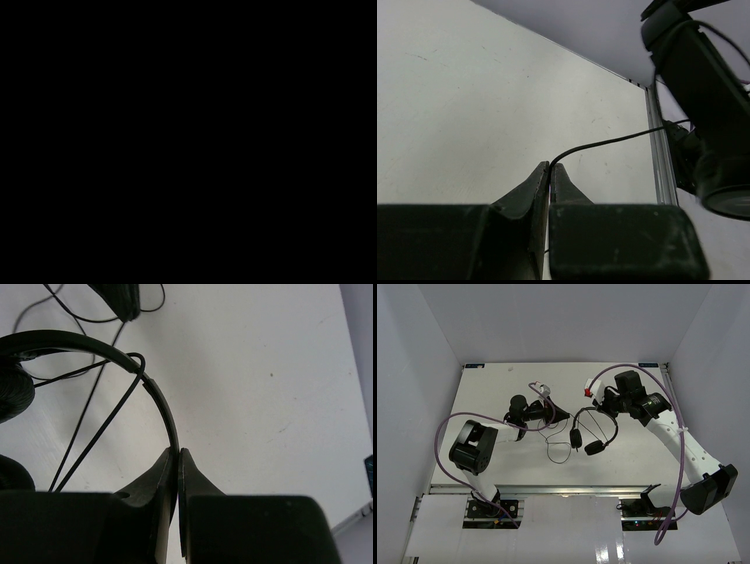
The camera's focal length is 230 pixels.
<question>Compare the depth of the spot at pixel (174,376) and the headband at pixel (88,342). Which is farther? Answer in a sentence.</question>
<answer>Seen from the camera, of the spot at pixel (174,376) and the headband at pixel (88,342) the further one is the spot at pixel (174,376).</answer>
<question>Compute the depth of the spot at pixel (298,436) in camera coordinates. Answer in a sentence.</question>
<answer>Relative to the camera, the spot at pixel (298,436) sits at a depth of 0.473 m.</answer>
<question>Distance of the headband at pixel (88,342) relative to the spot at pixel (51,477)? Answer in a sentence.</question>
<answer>The Euclidean distance from the spot at pixel (51,477) to the headband at pixel (88,342) measures 0.299 m.</answer>
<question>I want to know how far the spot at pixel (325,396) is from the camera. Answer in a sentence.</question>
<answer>The spot at pixel (325,396) is at a depth of 0.485 m.</answer>
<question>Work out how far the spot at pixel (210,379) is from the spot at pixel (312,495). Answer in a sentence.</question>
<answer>distance from the spot at pixel (210,379) to the spot at pixel (312,495) is roughly 0.347 m</answer>
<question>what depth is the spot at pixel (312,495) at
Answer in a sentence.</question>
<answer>The depth of the spot at pixel (312,495) is 0.499 m.</answer>
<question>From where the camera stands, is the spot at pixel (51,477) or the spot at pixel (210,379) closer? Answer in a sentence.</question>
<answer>When the spot at pixel (51,477) and the spot at pixel (210,379) are compared by distance to the camera, the closer is the spot at pixel (51,477).</answer>
